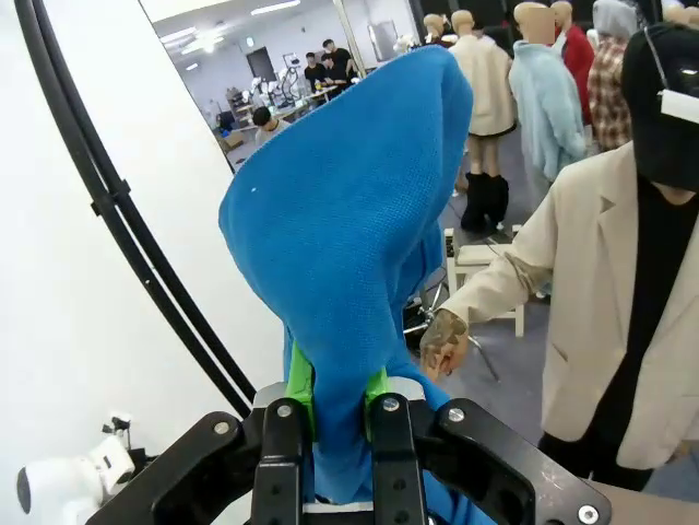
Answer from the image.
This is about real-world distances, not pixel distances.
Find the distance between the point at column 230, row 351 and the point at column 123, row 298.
41.5 cm.
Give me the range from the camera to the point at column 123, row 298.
81.4 cm.
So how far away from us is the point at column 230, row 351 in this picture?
114.9 cm.
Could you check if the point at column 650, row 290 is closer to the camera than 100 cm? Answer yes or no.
Yes.
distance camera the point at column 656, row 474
123.1 cm.
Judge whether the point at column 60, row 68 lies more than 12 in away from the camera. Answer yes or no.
Yes.
